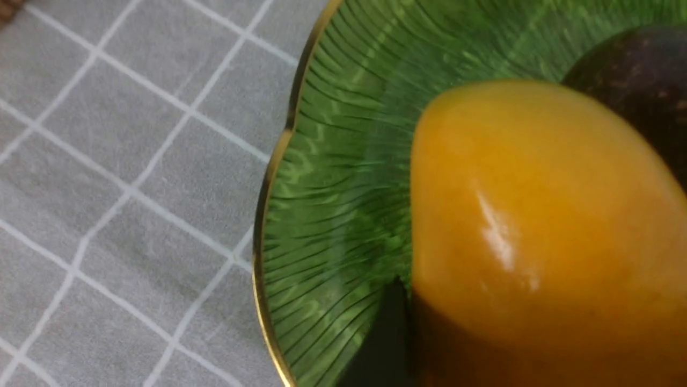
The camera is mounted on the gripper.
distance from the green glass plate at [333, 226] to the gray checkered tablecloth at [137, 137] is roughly nine centimetres
